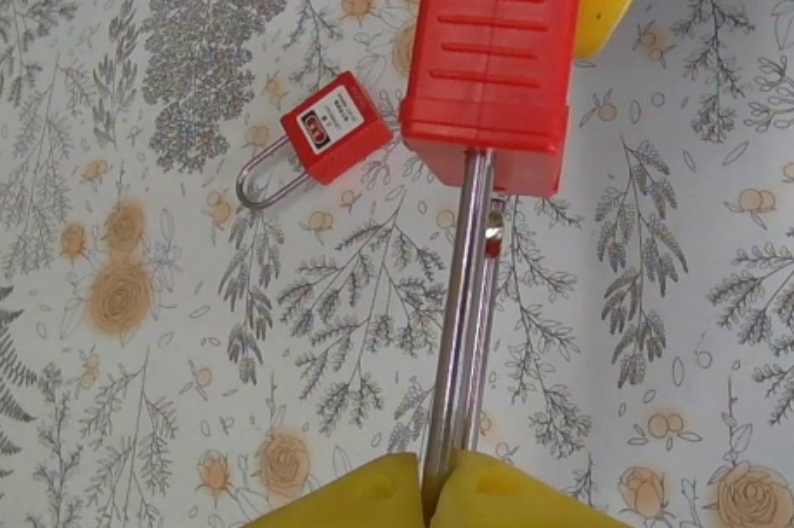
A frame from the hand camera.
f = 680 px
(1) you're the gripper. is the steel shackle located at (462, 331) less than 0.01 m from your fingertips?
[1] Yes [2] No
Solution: 2
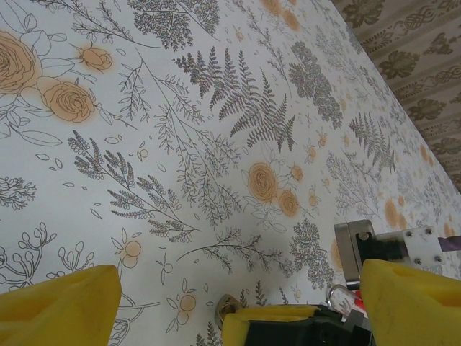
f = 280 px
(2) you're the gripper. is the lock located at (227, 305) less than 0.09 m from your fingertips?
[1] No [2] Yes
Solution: 1
